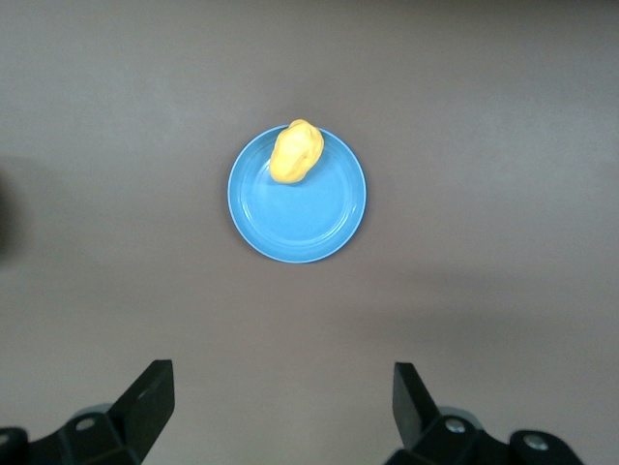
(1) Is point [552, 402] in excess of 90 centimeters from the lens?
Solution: No.
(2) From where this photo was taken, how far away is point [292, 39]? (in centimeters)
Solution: Approximately 54 centimeters.
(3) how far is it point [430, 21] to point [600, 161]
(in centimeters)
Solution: Approximately 33 centimeters.
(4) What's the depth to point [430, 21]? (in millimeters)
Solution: Approximately 533 millimeters.
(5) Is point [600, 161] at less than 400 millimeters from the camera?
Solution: No.
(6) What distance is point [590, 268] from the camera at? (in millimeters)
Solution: Approximately 578 millimeters.
